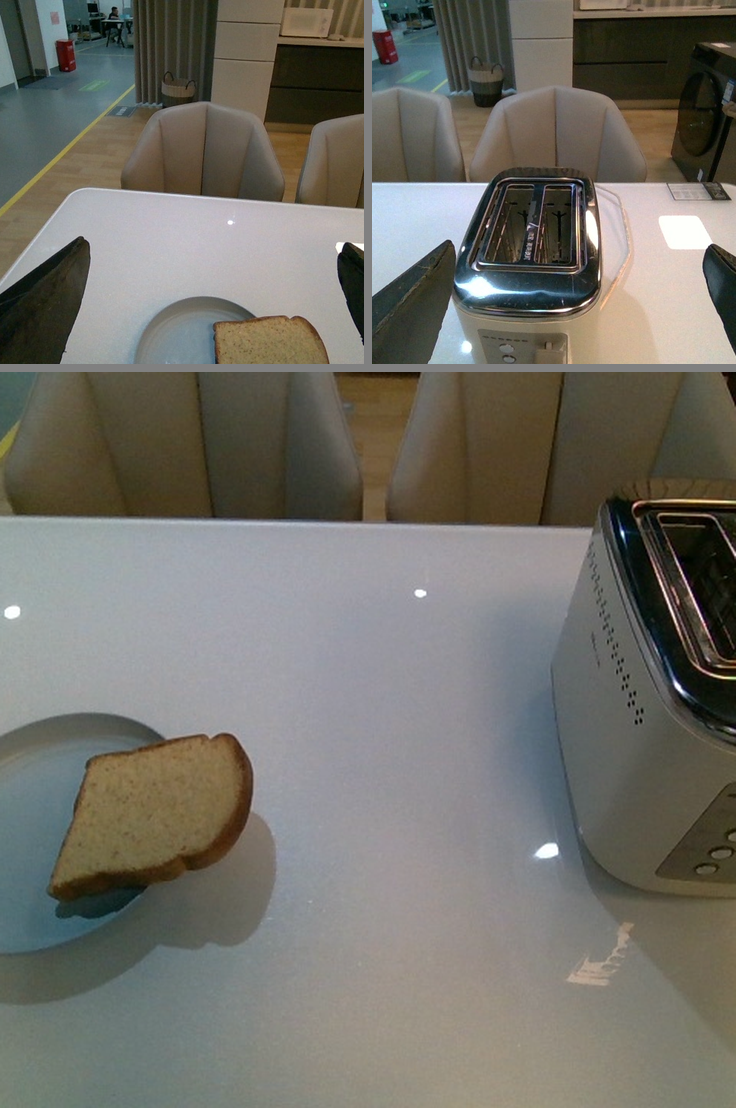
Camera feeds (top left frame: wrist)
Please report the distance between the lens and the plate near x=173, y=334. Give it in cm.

about 44.6 centimeters

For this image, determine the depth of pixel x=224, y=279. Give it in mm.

about 554 millimeters

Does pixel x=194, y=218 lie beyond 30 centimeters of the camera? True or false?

true

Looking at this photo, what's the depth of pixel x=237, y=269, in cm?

about 57.8 centimeters

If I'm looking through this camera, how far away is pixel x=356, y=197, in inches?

about 37.2 inches

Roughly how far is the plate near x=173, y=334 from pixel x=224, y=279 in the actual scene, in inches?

about 5.8 inches

